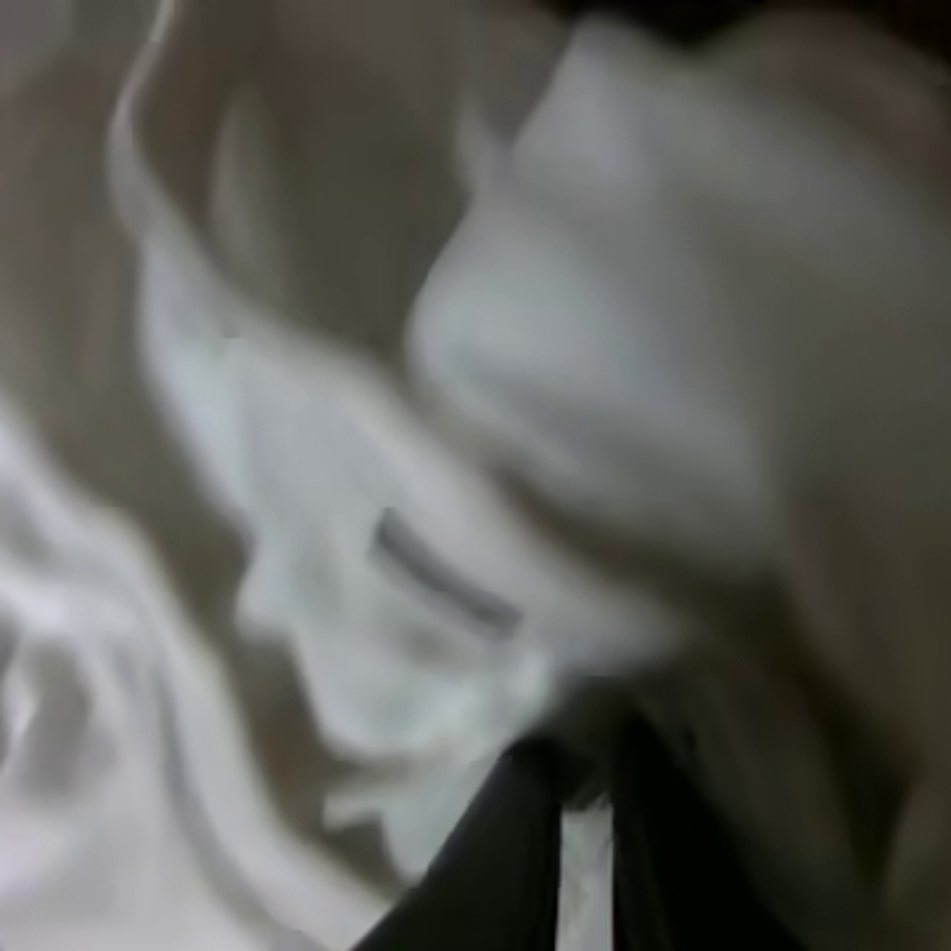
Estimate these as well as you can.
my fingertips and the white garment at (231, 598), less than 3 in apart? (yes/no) yes
